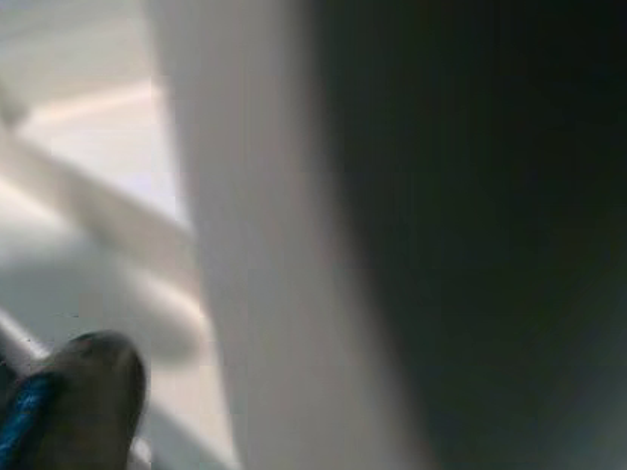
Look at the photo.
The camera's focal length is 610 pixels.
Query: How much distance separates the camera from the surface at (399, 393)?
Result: 7.3 cm
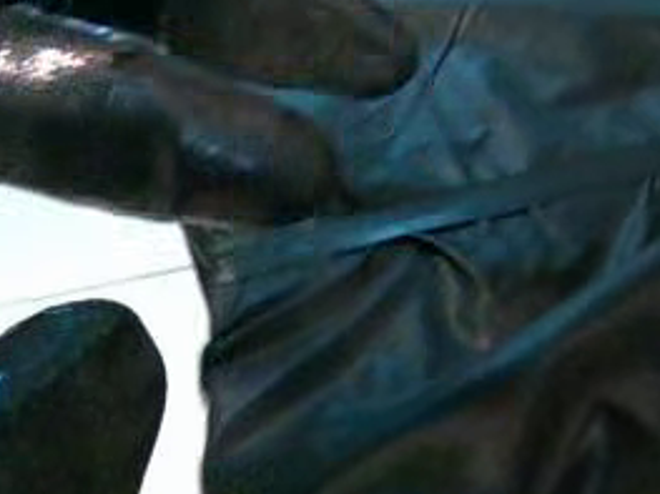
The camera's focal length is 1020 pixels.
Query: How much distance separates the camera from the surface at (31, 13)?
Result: 14.4 cm
